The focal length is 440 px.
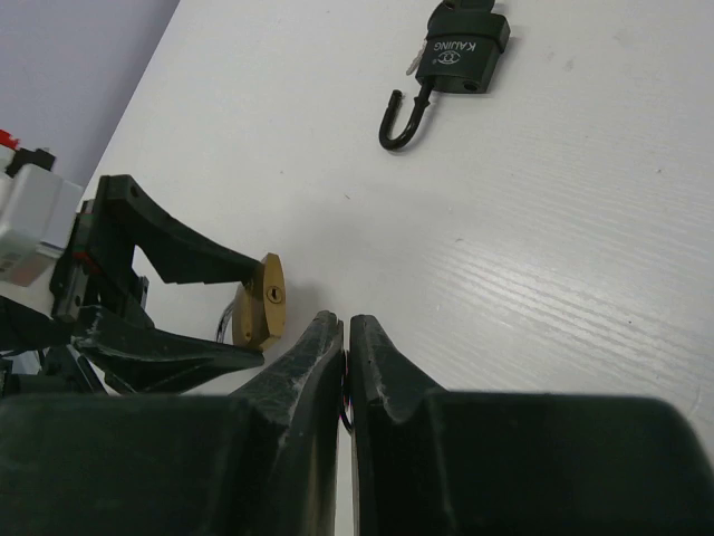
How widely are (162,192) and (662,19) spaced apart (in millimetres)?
505

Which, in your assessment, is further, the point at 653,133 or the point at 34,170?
the point at 653,133

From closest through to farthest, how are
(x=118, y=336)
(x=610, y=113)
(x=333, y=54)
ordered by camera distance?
(x=118, y=336) < (x=610, y=113) < (x=333, y=54)

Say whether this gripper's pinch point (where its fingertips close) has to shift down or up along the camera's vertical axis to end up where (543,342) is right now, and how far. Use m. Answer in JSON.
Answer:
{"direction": "down", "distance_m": 0.025}

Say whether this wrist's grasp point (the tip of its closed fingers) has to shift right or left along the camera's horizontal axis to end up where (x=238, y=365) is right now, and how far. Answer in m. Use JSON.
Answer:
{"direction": "left", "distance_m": 0.076}

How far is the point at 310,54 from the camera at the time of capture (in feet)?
1.45

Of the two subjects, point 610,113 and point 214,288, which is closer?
point 610,113

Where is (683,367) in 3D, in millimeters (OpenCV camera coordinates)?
(157, 49, 207)

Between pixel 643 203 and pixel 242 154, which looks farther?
pixel 242 154

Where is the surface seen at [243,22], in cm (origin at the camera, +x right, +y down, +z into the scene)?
(-13.7, -30.0, 54.0)

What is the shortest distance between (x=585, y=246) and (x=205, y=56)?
532 millimetres

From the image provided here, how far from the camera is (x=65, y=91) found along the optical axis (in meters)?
0.64

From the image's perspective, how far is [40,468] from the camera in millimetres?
30

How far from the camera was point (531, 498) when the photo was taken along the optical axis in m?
0.03

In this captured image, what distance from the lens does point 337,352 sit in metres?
0.10

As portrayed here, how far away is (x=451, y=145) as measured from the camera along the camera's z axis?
317 mm

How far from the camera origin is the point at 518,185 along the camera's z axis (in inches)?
10.99

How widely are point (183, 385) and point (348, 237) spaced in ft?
0.53

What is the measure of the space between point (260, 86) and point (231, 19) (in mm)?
157

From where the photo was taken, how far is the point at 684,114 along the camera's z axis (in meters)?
0.24

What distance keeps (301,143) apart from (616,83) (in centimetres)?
25.6

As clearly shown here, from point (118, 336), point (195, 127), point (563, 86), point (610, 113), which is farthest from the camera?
point (195, 127)

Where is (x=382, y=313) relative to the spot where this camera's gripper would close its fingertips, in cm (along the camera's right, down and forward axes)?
(2.2, 1.6, 16.1)

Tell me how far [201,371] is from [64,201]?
140mm

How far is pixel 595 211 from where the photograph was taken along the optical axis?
0.25m

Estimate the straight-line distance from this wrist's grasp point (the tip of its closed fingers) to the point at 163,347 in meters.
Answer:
0.15

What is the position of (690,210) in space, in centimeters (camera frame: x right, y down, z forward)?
(17.3, -2.8, 22.3)
